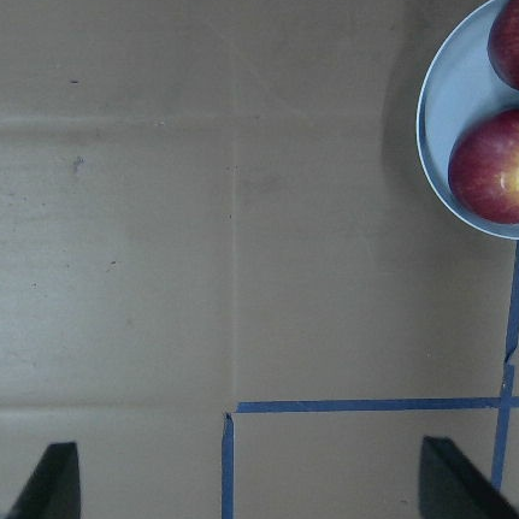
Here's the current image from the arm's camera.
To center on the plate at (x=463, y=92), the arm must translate right.
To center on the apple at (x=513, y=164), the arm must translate right.
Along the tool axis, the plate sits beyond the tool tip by 26.9cm.
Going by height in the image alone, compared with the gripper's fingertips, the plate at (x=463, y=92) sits higher.
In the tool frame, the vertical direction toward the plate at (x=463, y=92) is up.
